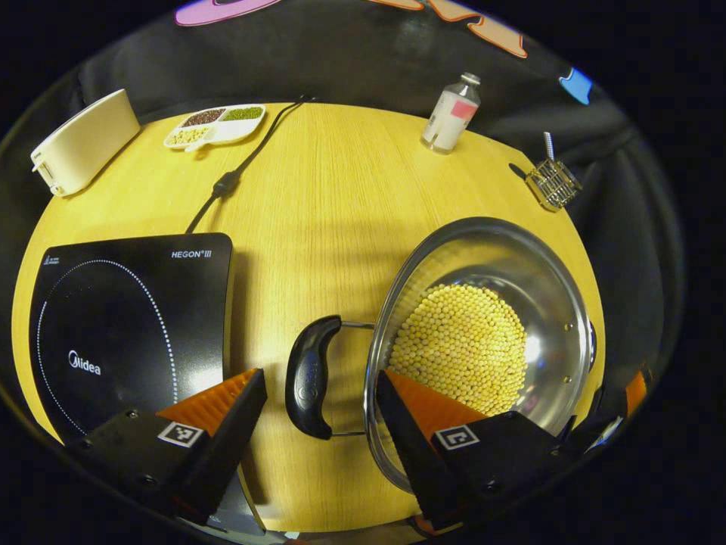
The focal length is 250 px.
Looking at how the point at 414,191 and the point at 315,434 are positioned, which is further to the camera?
the point at 414,191

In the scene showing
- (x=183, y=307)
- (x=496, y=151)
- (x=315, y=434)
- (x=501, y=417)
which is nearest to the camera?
(x=501, y=417)

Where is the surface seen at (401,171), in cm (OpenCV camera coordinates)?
(5.9, -16.0, 31.1)

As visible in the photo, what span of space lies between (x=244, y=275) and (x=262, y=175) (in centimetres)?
15.0

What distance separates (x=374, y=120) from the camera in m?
0.375

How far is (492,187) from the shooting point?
354mm

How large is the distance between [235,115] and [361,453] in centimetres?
54.8

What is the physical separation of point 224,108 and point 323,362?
49.3 cm

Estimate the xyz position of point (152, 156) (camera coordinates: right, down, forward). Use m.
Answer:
(-0.324, -0.221, 0.232)

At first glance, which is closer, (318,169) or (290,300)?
(290,300)

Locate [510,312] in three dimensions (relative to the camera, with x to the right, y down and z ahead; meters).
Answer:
(0.167, 0.048, 0.232)

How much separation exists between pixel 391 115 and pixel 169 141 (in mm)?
422

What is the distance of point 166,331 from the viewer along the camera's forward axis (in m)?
0.119

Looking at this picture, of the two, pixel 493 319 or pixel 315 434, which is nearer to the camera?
pixel 315 434

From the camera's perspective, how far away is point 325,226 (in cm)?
24.3

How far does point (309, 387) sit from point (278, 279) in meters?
0.126

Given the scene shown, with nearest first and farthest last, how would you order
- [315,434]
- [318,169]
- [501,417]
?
[501,417] → [315,434] → [318,169]

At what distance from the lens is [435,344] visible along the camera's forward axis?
20.2 cm

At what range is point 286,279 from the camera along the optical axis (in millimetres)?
209

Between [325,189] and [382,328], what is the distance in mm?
205

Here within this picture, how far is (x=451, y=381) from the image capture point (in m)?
0.191

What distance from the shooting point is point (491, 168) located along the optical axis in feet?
1.270

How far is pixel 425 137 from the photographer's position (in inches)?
13.54
